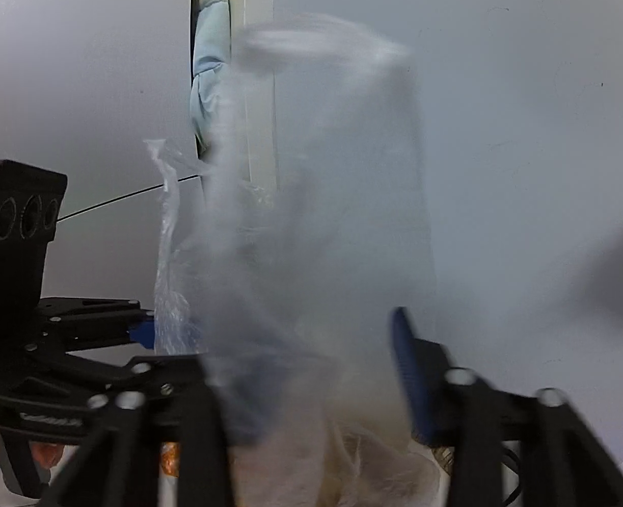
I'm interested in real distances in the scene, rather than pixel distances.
pixel x=549, y=65 ↔ pixel x=204, y=79 distance: 0.32 m
closer one (pixel x=549, y=65, pixel x=496, y=145): pixel x=549, y=65
how much farther pixel x=155, y=259 is than pixel x=549, y=204: 0.26 m
d(pixel x=496, y=145, pixel x=561, y=194): 0.04 m
true distance pixel x=359, y=18 to pixel x=549, y=204: 0.16 m
depth offset pixel x=359, y=18 relative to pixel x=561, y=194: 0.06 m
